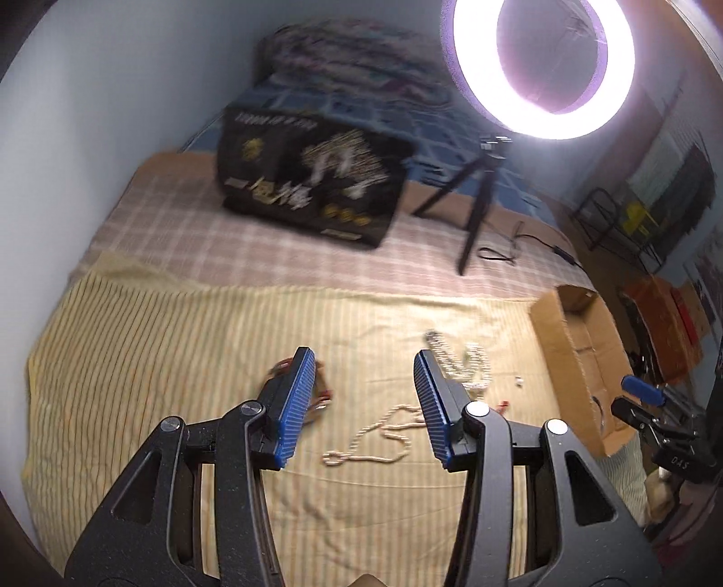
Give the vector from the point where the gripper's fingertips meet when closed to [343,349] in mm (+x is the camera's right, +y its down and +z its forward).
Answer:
(-19, 30, 142)

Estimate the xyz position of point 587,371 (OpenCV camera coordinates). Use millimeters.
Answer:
(375, 144, 333)

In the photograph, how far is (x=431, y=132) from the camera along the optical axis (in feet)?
2.65

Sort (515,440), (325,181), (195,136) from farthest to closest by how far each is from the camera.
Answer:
1. (195,136)
2. (325,181)
3. (515,440)

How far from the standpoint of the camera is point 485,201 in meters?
0.34

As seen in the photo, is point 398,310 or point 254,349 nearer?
point 254,349

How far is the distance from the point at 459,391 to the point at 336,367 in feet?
0.62

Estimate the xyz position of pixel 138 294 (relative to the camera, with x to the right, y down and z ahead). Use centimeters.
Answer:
(-24.6, 1.1, 23.3)

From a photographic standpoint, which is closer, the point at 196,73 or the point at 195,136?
the point at 196,73

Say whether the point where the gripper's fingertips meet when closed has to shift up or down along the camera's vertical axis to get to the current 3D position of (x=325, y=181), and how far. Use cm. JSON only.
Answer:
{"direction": "up", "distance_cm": 15.6}

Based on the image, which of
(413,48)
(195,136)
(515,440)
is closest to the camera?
(515,440)

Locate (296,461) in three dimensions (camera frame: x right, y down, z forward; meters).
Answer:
(-0.056, 0.150, 0.198)

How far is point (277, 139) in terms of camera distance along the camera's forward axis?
0.28 metres

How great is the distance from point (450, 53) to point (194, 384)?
40.0cm

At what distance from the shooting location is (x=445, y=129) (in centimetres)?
87.7

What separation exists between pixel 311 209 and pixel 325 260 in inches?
2.56

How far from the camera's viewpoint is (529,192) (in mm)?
754

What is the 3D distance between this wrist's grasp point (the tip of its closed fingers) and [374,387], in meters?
0.14

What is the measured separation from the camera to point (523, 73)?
20.2cm

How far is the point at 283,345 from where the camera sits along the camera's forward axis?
0.26m

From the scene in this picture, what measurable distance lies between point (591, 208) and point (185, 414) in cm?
277.3

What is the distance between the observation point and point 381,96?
0.87m

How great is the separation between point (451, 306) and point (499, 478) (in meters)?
0.30

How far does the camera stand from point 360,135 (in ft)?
0.91

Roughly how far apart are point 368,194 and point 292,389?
0.27m

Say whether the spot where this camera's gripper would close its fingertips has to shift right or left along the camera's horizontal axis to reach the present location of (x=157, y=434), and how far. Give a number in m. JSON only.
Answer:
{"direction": "left", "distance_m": 0.061}

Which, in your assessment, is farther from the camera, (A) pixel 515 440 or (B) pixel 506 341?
(B) pixel 506 341
